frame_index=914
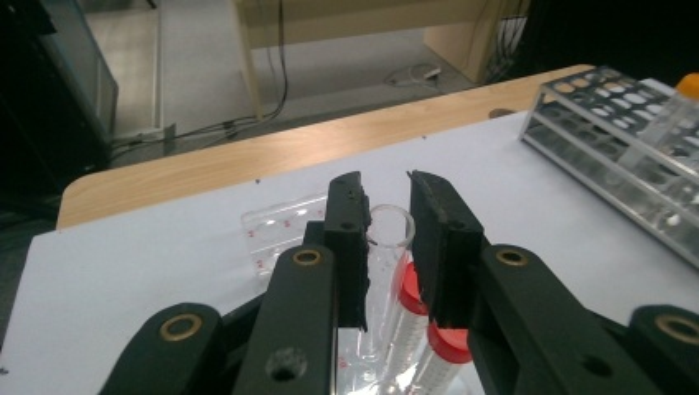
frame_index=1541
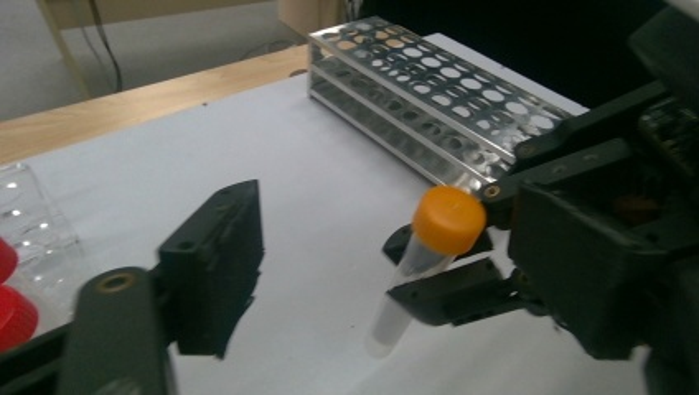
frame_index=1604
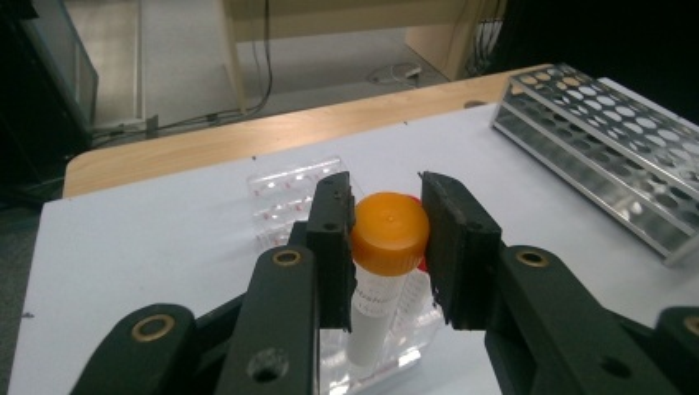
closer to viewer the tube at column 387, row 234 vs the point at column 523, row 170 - The tube at column 387, row 234.
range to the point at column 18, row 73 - 102.6 centimeters.
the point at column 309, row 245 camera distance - 7.9 centimeters.
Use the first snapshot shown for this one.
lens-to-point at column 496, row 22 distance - 162.0 centimeters.
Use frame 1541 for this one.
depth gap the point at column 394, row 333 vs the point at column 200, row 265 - 8.6 centimeters.
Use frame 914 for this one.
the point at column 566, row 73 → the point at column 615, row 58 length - 77.3 centimeters.
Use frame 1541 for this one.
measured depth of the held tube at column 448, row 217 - 10.9 centimeters.
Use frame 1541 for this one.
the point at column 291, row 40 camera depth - 205.0 centimeters.
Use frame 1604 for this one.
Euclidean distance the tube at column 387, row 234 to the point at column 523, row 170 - 37.2 centimeters.
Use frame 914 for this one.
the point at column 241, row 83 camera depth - 190.3 centimeters.
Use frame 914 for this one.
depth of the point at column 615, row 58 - 114.2 centimeters.
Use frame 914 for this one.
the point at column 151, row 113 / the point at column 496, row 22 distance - 166.8 centimeters.
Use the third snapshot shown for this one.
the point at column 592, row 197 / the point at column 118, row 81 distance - 211.3 centimeters.
